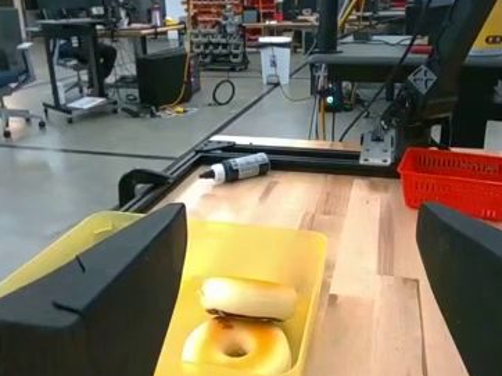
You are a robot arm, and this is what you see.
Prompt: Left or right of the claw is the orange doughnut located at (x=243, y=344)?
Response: left

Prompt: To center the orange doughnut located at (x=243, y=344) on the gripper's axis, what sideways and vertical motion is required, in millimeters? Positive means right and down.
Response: [-27, 209]

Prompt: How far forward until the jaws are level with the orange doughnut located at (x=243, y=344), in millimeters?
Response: 173

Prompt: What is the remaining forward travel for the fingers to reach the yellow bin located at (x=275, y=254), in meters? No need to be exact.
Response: 0.29

